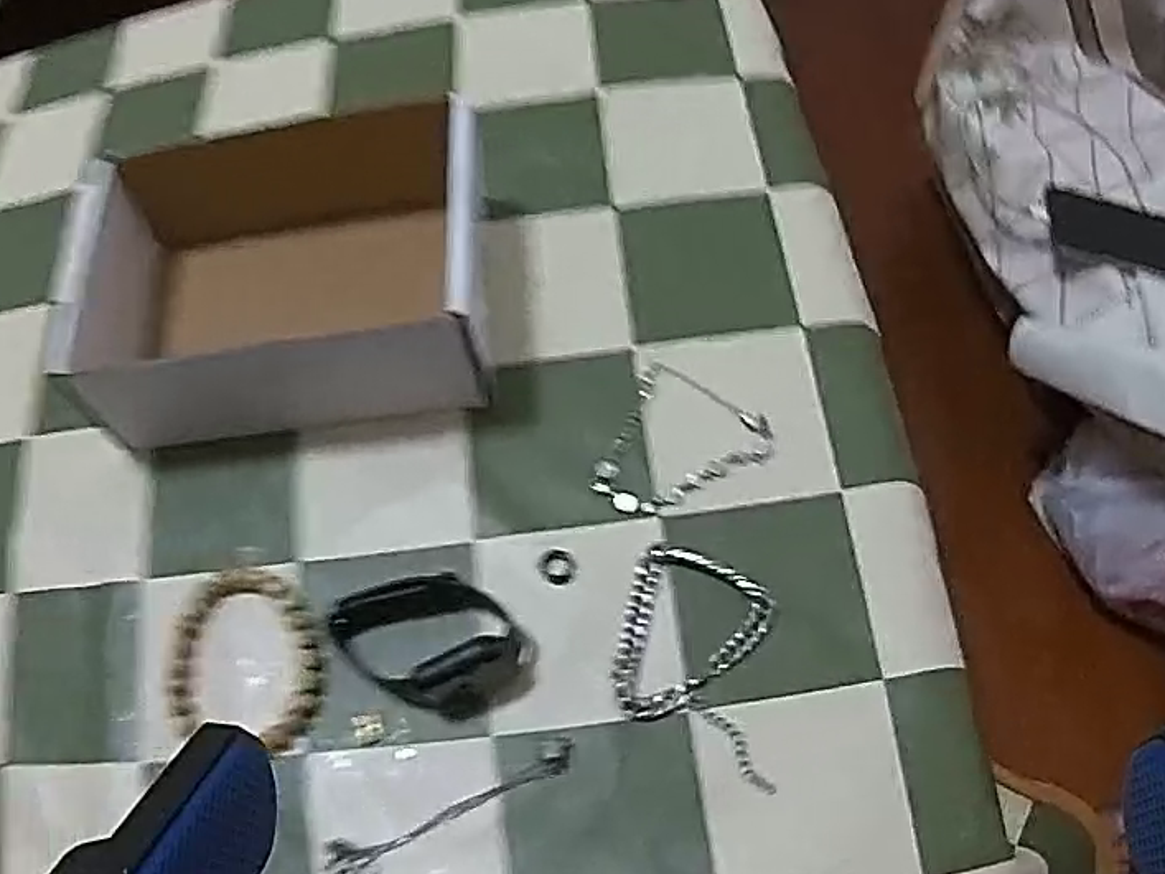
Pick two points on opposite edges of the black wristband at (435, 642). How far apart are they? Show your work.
Actual size ≈ 6.9 cm
Opposite edges: (357, 590), (507, 690)
Apparent size = sqrt((507 - 357)^2 + (690 - 590)^2) = 180 px
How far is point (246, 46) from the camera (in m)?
0.533
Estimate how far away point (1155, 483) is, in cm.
75.8
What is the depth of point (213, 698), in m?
0.371
